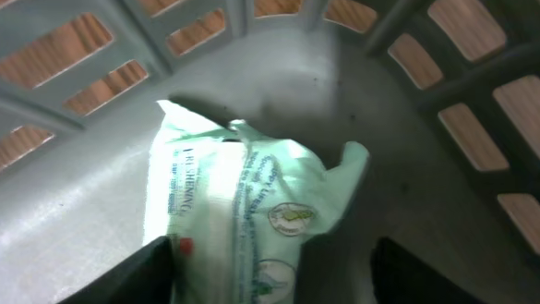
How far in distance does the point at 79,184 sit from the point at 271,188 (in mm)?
78

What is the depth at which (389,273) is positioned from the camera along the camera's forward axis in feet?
0.252

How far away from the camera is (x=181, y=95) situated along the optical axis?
115mm

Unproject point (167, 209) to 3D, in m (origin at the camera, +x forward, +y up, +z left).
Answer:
(0.093, -0.018, 0.032)

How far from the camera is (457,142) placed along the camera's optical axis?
0.362ft

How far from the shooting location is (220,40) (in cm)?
10.7

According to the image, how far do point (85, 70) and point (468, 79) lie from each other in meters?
0.113

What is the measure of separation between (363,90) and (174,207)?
8.3 cm

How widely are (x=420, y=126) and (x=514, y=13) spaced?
51 millimetres

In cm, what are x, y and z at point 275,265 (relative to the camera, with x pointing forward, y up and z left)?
(8.9, -3.4, -0.2)

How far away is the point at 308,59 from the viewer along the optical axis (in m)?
0.120

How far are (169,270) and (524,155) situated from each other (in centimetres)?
11.6

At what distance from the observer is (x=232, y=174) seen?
92 millimetres

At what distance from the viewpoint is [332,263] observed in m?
0.116

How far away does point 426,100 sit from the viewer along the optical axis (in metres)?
0.112

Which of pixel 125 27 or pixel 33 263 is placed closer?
pixel 125 27

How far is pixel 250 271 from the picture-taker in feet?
0.286

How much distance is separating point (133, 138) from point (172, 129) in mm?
22

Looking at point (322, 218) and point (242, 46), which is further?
point (242, 46)

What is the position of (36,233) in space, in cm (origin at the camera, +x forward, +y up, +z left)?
(11.3, -3.1, 8.8)

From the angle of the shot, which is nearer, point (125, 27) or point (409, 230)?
point (125, 27)
